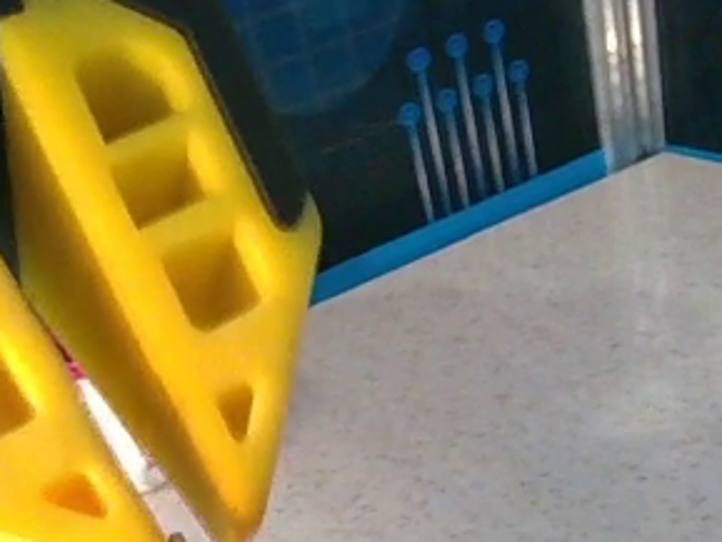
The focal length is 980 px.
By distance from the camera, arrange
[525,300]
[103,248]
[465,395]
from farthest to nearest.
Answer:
[525,300] > [465,395] > [103,248]

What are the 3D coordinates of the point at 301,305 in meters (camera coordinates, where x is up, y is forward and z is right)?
(-0.004, 0.113, -0.007)

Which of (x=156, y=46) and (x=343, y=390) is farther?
(x=343, y=390)

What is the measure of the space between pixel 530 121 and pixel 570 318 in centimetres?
30.4

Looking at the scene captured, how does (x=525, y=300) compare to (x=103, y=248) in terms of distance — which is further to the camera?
(x=525, y=300)

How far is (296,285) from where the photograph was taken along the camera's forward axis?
4.44 inches

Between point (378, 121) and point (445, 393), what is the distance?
0.31 metres

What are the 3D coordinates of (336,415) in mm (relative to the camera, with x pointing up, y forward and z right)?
(-88, 585, -15)

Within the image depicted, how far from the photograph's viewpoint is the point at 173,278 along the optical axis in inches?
4.29

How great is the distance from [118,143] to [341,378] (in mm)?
527

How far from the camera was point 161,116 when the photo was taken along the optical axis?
11.5cm

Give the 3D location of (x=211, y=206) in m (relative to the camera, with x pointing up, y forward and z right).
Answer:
(0.007, 0.109, -0.017)

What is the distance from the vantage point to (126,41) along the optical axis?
0.358 ft

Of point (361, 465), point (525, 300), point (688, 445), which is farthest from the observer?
point (525, 300)

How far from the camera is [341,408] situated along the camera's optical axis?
590 mm

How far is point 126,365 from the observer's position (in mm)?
111

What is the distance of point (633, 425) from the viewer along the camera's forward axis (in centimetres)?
50.8

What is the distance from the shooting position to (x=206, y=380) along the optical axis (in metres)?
0.10

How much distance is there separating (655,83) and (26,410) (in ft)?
2.85

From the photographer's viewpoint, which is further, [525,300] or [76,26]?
[525,300]

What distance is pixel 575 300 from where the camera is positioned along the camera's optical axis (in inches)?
25.58

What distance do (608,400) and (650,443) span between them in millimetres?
48

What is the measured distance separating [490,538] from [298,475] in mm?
126
